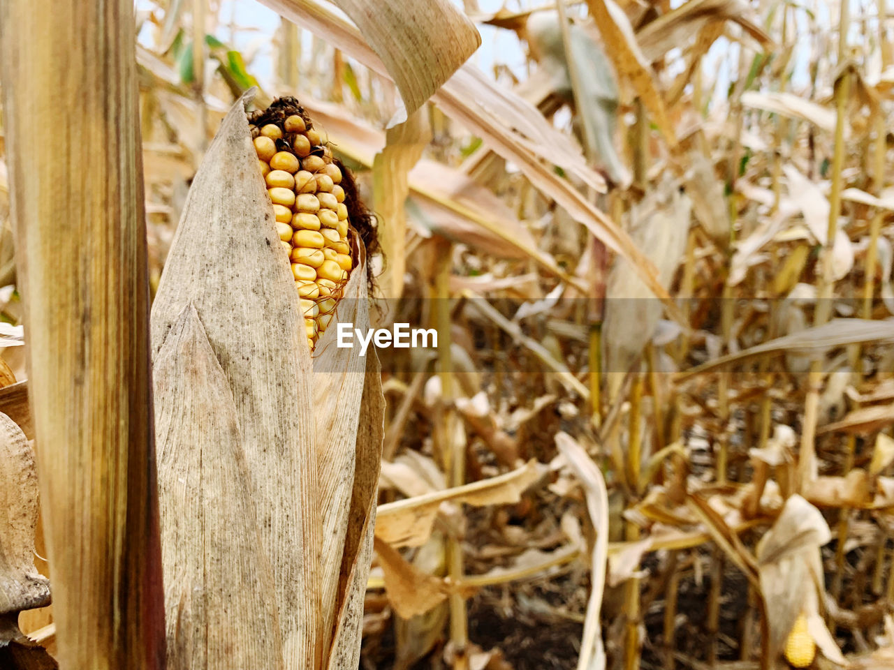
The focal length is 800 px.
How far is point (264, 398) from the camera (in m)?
0.302
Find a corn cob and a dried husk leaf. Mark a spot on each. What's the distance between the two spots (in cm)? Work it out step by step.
Corn cob: pixel (305, 208), depth ~ 34.5 cm
Dried husk leaf: pixel (341, 437), depth ~ 32.5 cm
Offset in the image plane ~ 9.8 cm
Depth offset = 34.5 - 32.5 = 2.0 cm
Straight-line distance = sqrt(offset in the image plane**2 + depth offset**2) = sqrt(9.8**2 + 2.0**2) = 10.0 cm
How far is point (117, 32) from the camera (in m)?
0.239
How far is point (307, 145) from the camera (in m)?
0.351
